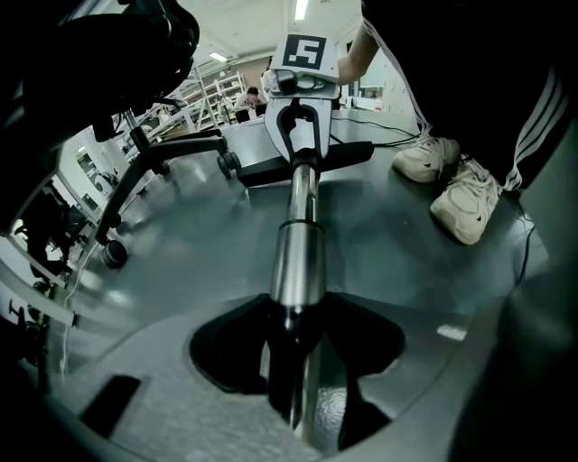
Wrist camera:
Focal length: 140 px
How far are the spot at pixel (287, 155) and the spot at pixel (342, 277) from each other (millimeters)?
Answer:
approx. 193 millimeters
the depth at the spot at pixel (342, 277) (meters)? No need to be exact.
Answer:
approx. 0.15 meters
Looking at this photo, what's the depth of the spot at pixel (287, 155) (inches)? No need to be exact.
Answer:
approx. 8 inches
